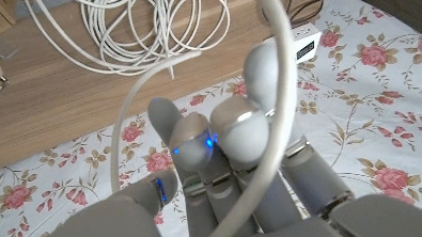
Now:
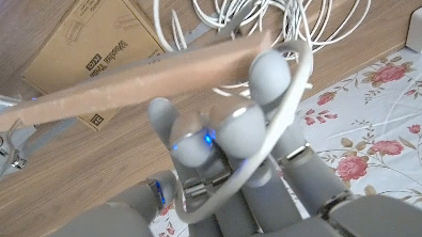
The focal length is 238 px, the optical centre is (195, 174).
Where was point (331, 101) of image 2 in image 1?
[202, 104]
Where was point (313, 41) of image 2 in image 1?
[185, 44]
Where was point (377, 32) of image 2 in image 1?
[238, 50]
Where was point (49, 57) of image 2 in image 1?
out of view
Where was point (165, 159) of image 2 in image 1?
[21, 141]
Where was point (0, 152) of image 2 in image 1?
out of view
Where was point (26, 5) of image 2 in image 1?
out of view
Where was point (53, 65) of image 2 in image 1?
out of view
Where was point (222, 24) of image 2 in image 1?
out of view
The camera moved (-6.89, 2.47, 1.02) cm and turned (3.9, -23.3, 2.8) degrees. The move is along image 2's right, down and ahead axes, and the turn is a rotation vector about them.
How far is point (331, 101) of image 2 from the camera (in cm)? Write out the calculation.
Same point in image 1: (202, 104)
Lens distortion: small, but non-square pixels can throw off triangulation
Depth ~ 54.8 cm
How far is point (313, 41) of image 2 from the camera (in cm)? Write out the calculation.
Same point in image 1: (185, 44)
Lens distortion: small, but non-square pixels can throw off triangulation
Depth ~ 48.8 cm
